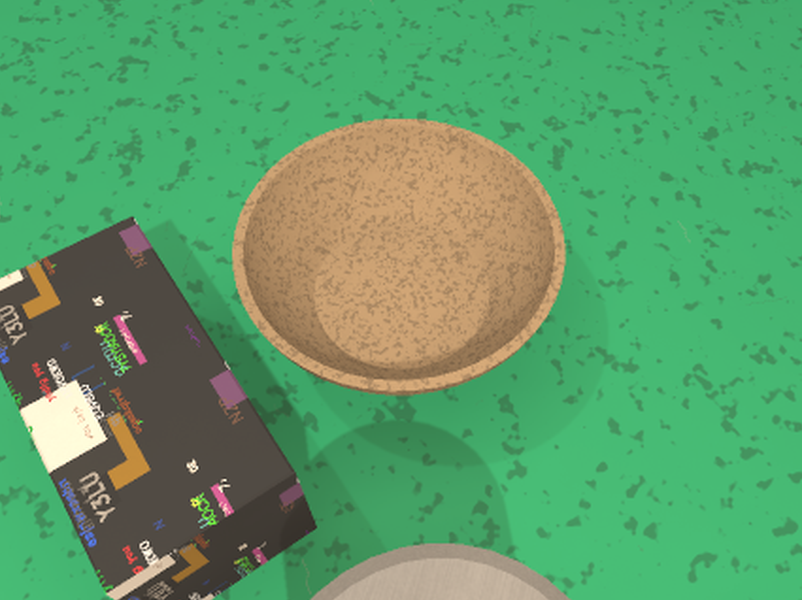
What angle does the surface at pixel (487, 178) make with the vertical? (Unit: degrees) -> 27°.
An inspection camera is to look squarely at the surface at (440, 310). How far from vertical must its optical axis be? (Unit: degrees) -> 0°.
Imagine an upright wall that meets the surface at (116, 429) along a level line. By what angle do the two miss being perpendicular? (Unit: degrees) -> 0°.
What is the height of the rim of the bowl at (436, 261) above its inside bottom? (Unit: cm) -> 4 centimetres.
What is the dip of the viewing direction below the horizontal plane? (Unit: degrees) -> 59°.
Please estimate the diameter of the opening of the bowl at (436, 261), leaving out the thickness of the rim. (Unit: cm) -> 11 centimetres.
